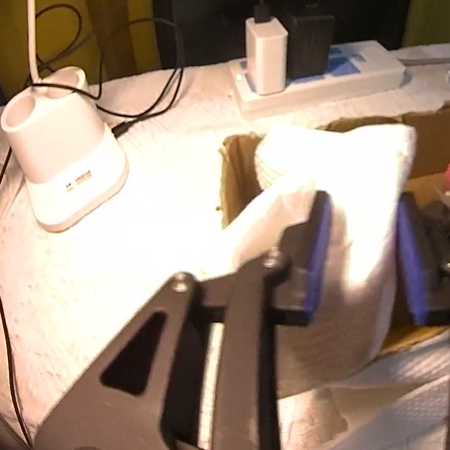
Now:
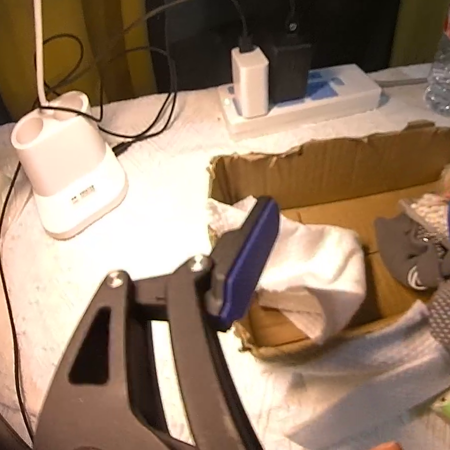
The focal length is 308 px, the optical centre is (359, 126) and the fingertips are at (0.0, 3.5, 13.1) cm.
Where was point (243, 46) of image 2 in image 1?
[259, 15]
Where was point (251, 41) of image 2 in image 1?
[268, 10]
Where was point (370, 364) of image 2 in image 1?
[410, 376]
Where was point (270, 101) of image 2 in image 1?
[287, 76]
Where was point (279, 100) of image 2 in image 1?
[297, 76]
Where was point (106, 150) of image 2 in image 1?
[104, 131]
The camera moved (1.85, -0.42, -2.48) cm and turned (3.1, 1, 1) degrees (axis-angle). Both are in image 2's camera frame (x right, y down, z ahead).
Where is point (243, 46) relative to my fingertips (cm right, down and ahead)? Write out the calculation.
Same point in image 1: (259, 15)
Lens distortion: too large to triangulate
Estimated depth: about 27.0 cm
Right of the camera: about -11.0 cm
Down from the camera: about -7.6 cm
Offset = (right, down, depth) - fingertips = (-11.0, -7.6, 27.0) - (0.0, 3.5, 13.1) = (-11.0, -11.1, 13.9) cm
Would the fingertips close on that exact spot? no
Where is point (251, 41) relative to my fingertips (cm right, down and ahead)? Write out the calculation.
Same point in image 1: (268, 10)
Lens distortion: too large to triangulate
Estimated depth: about 27.2 cm
Right of the camera: about -10.3 cm
Down from the camera: about -8.1 cm
Offset = (right, down, depth) - fingertips = (-10.3, -8.1, 27.2) - (0.0, 3.5, 13.1) = (-10.3, -11.6, 14.1) cm
Would the fingertips close on that exact spot? no
